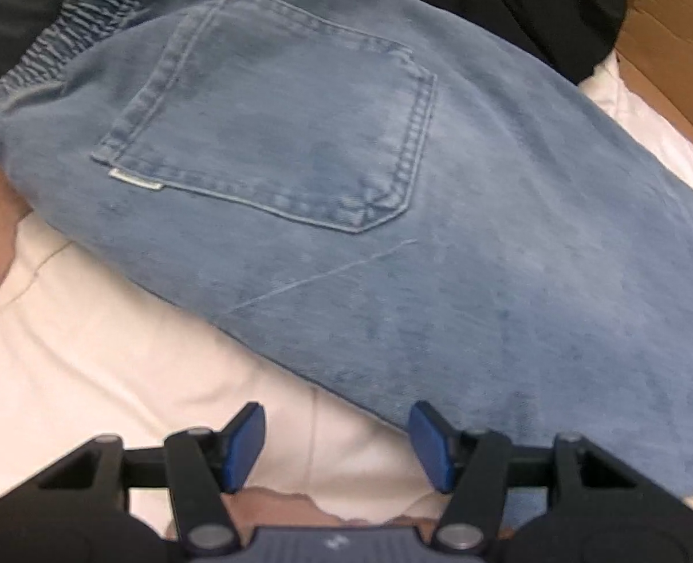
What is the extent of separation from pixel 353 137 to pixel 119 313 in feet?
0.456

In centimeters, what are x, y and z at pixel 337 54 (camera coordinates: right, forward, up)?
(-0.4, 21.6, 12.9)

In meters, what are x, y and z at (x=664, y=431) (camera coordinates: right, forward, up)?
(0.204, 0.202, -0.092)

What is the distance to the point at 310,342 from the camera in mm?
170

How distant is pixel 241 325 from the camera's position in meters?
0.168

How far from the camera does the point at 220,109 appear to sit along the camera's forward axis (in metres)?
0.198

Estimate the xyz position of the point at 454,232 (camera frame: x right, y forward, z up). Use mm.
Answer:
(52, 202, 24)

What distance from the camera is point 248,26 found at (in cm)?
20.5

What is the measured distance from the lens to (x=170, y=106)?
0.636ft

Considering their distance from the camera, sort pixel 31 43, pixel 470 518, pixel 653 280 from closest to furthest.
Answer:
pixel 470 518, pixel 31 43, pixel 653 280

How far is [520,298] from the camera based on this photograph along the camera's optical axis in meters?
0.203

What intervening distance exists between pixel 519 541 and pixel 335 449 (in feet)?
0.411

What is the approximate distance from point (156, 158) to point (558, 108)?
0.836 feet

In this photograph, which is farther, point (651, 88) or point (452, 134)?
point (651, 88)

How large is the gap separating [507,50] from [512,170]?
0.092 m

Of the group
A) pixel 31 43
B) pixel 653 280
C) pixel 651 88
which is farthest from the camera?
pixel 651 88

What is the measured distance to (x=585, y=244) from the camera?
0.235 m

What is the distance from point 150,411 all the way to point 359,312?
9.9 centimetres

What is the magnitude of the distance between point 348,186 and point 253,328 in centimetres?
7.9

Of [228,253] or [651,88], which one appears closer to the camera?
[228,253]

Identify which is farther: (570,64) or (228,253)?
(570,64)

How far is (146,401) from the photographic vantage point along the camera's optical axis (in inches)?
6.32

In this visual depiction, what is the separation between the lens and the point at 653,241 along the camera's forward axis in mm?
255
